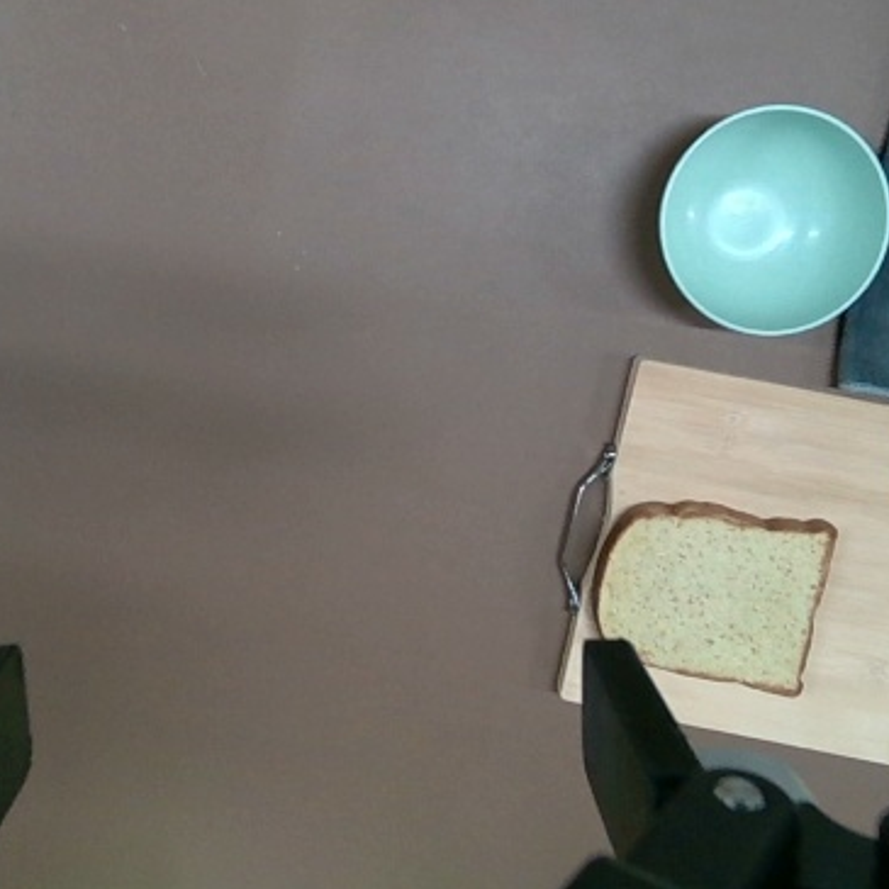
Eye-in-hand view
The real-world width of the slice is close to 146 millimeters.
